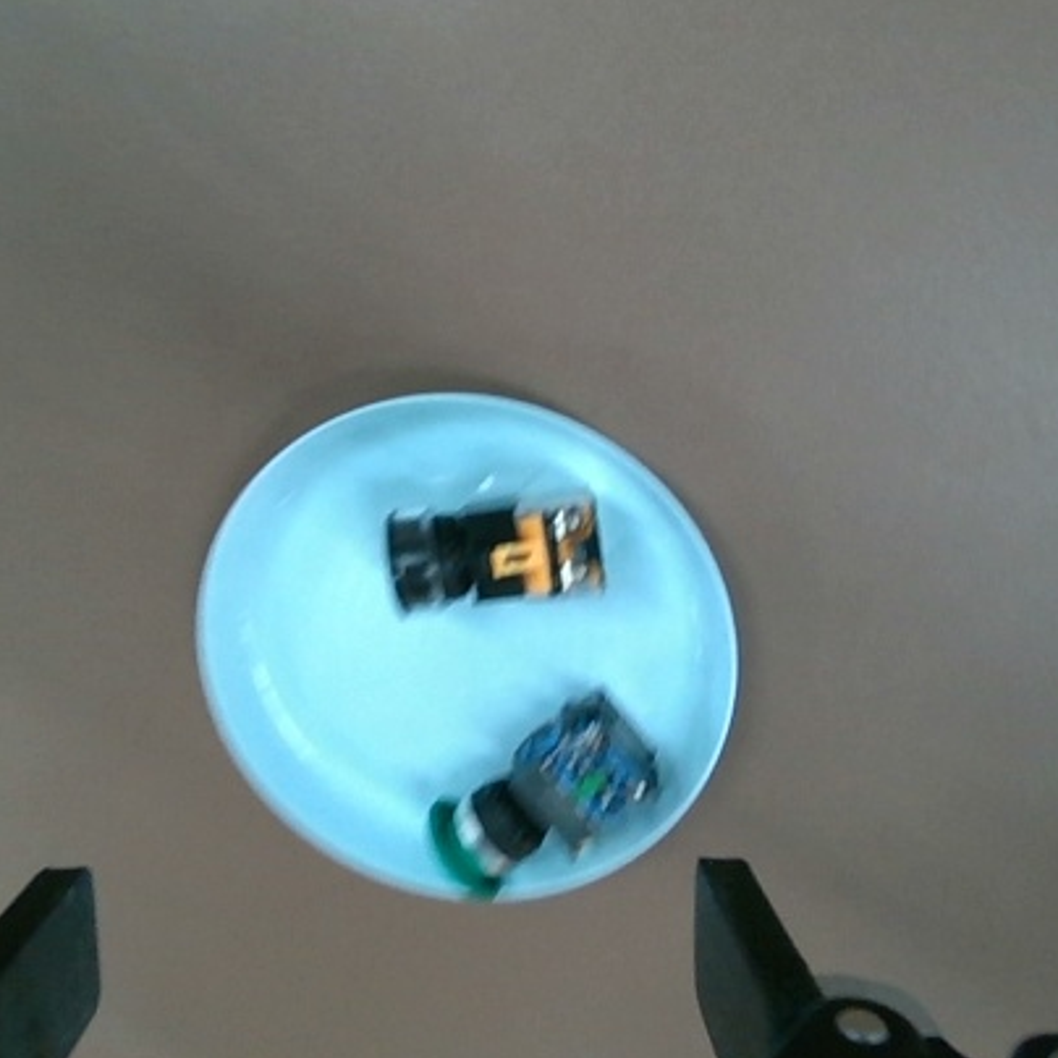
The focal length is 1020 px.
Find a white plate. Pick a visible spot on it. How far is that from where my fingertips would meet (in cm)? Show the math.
Where the fingertips would meet: at (402, 882), depth: about 16.4 cm
White plate: at (362, 711), depth: about 37.4 cm
Forward = object depth - fingertip depth = 37.4 - 16.4 = 21.0 cm
Right of the fingertips: about -2.8 cm
Down from the fingertips: about 1.6 cm
Straight-line distance = sqrt(forward^2 + right^2 + down^2) = sqrt(21.0^2 + (-2.8)^2 + 1.6^2) = 21.2 cm
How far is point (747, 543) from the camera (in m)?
0.334
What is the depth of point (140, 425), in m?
0.362
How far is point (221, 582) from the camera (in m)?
0.358
